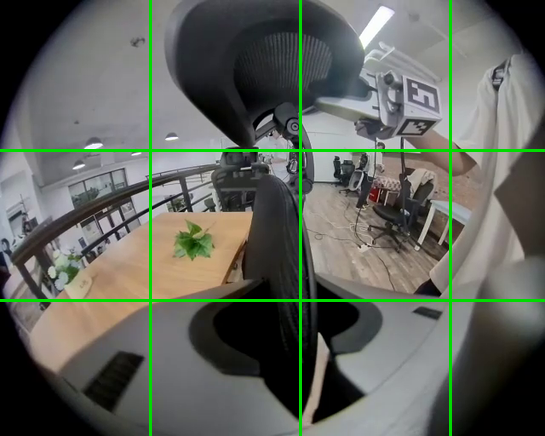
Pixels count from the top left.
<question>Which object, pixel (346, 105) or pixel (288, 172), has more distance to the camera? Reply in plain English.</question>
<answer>Pixel (288, 172) is the farther one.</answer>
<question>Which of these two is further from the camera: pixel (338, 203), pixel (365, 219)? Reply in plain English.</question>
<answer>Pixel (338, 203) is farther.</answer>
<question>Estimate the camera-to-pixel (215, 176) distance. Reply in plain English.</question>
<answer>Pixel (215, 176) sits about 0.87 m away.</answer>
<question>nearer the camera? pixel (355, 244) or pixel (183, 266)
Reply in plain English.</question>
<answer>Pixel (183, 266), by the look of it.</answer>
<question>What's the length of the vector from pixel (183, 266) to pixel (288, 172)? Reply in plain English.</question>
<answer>Somewhere around 1.68 m.</answer>
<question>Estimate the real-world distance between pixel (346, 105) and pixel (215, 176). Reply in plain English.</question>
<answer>About 0.95 m apart.</answer>
